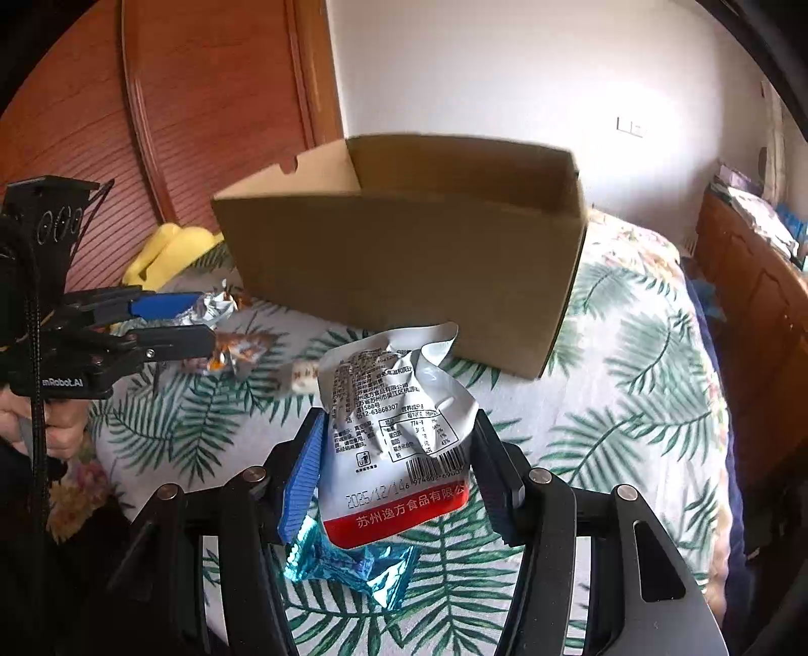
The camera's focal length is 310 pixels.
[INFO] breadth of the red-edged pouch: 4.9 centimetres
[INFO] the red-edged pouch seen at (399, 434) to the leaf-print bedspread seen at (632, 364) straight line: 22.1 centimetres
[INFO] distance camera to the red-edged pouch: 9.8 centimetres
